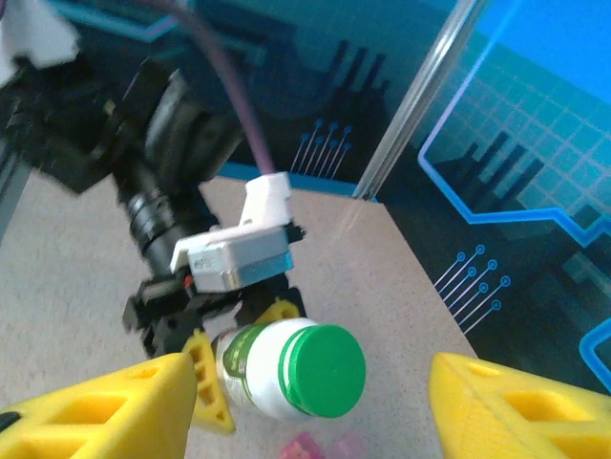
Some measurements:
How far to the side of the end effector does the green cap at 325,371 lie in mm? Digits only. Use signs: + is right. 6
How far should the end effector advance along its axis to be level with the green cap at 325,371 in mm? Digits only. 48
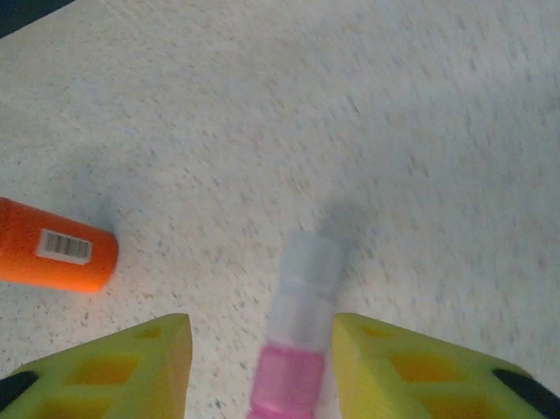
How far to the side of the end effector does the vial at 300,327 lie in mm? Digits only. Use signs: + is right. 21
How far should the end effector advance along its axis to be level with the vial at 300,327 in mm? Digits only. 72
